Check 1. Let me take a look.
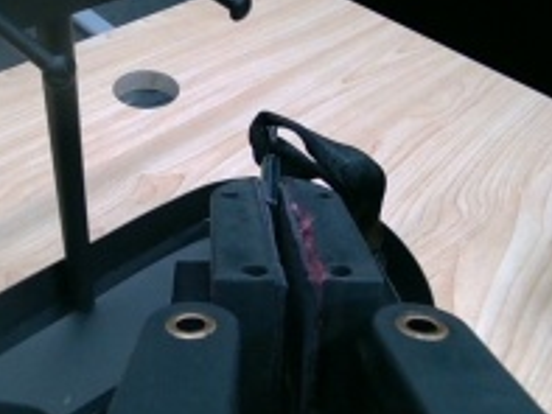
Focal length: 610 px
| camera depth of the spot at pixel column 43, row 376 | 27 centimeters |
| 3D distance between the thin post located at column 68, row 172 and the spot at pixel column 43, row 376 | 11 centimeters |
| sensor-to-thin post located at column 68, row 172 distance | 23 centimeters |
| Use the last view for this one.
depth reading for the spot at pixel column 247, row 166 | 40 centimeters |
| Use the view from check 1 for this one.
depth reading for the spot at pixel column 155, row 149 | 40 centimeters |
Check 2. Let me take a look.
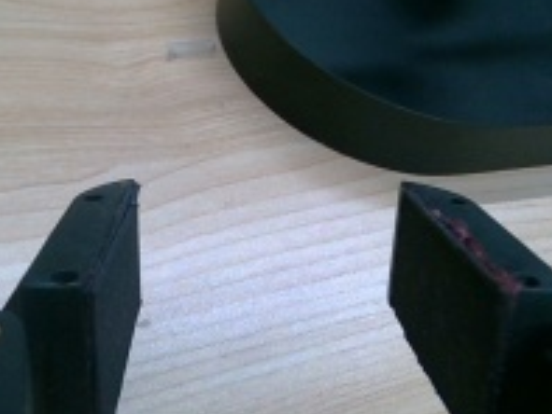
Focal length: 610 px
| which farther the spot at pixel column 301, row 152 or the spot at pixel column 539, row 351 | the spot at pixel column 301, row 152 |
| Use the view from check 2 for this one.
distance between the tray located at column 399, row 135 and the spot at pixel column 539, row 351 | 15 centimeters |
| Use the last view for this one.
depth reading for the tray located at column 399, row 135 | 22 centimeters |
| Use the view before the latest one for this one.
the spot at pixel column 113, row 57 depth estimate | 47 centimeters |
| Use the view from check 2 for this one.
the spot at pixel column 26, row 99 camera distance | 20 centimeters |
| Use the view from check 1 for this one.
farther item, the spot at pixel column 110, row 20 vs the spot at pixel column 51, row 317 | the spot at pixel column 110, row 20 |
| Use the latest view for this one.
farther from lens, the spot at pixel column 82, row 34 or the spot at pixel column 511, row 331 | the spot at pixel column 82, row 34 |
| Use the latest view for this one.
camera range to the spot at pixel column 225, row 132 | 22 centimeters |
